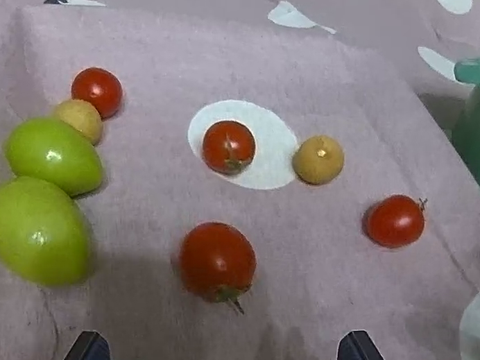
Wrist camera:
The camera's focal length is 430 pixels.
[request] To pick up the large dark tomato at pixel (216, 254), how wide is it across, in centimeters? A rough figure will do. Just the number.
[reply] 3
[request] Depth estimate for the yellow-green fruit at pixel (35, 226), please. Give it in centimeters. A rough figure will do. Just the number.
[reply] 14
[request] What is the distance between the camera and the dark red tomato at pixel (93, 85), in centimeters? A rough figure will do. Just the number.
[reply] 21
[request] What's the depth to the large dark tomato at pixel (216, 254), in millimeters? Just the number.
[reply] 162
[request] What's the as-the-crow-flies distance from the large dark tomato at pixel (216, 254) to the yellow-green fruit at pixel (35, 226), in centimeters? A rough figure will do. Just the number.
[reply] 7
